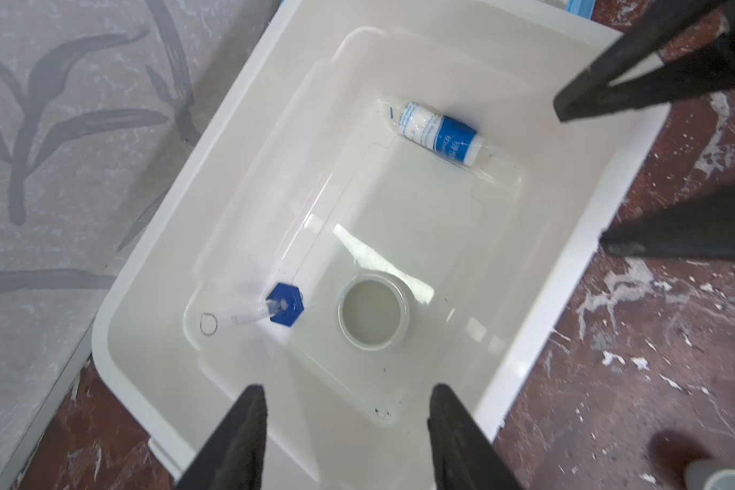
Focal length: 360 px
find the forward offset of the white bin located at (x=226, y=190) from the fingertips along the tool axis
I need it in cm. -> 19.2 cm
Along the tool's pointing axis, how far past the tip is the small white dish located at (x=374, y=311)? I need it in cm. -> 20.0 cm
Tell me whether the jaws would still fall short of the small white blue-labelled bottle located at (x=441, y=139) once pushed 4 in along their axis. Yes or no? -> yes
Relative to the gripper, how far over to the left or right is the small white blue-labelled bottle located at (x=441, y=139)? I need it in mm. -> right: 95 mm
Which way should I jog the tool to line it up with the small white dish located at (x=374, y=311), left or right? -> right
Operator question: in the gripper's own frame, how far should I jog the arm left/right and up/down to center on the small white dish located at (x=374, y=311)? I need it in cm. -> right: 2.7 cm; down: 15.4 cm
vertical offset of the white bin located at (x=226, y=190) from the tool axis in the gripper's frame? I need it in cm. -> down: 3.2 cm
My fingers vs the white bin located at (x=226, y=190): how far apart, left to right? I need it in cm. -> left: 9.1 cm
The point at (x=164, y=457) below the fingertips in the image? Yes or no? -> yes
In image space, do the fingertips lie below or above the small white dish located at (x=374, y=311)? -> below
